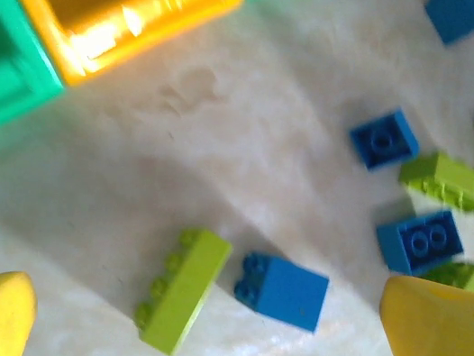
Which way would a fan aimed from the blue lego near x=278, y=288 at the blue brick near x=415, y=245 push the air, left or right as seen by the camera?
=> right
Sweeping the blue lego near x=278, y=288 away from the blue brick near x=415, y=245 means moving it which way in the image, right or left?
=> left
